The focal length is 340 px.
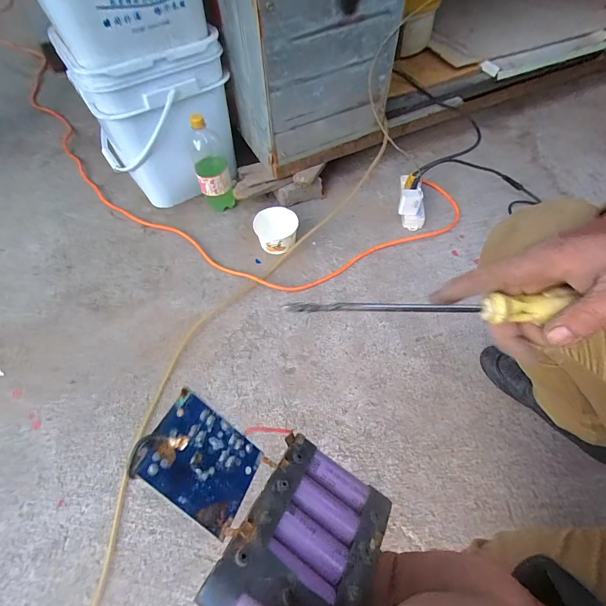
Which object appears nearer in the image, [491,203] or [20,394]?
[20,394]

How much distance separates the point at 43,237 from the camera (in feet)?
2.77

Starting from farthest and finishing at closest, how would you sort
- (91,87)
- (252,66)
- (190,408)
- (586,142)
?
1. (586,142)
2. (252,66)
3. (91,87)
4. (190,408)

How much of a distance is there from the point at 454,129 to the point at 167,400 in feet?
3.49

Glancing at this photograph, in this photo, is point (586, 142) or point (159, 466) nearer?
point (159, 466)

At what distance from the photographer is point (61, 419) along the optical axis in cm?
62.2

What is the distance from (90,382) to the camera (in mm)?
656

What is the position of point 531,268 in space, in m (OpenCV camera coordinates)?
(0.161, -0.024, 0.236)

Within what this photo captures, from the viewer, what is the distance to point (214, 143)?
2.557 ft

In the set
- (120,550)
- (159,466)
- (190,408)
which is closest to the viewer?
(159,466)

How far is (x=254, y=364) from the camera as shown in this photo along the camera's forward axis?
26.38 inches

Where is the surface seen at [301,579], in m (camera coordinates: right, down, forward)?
(-0.001, 0.127, 0.154)

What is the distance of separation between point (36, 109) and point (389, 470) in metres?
1.54

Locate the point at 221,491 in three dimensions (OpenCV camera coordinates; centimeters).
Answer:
(-4.2, 9.8, 17.4)

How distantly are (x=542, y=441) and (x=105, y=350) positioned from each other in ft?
2.72

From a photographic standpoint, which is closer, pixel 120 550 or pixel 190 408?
pixel 190 408

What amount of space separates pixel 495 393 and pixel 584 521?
211 millimetres

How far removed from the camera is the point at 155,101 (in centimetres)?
69.3

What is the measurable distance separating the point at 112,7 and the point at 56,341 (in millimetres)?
623

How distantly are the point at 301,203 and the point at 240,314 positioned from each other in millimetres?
356

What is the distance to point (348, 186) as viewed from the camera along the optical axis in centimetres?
94.0

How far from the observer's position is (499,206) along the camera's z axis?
0.88 m

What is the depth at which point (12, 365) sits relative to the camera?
0.68 meters
